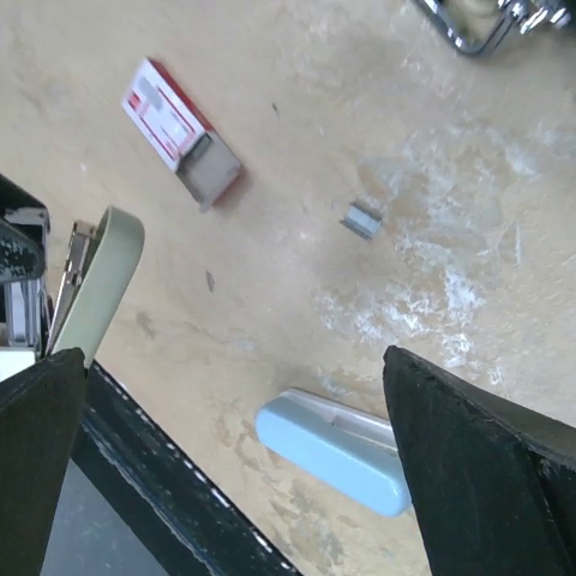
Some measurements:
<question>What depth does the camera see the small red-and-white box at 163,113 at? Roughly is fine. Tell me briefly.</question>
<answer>The small red-and-white box at 163,113 appears at a camera distance of 35cm.</answer>
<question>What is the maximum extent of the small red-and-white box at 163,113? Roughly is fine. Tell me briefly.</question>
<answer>At full length, the small red-and-white box at 163,113 measures close to 10cm.</answer>
